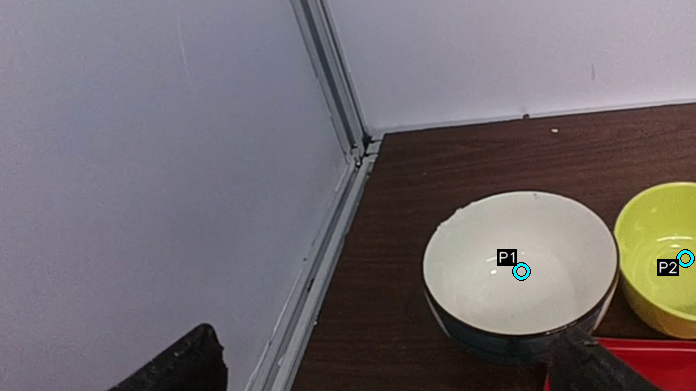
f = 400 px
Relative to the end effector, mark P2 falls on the right.
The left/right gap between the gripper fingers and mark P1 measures 9.0 centimeters to the right.
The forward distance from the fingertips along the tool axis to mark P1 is 12.9 centimeters.
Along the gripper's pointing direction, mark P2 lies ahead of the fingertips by 10.6 centimeters.
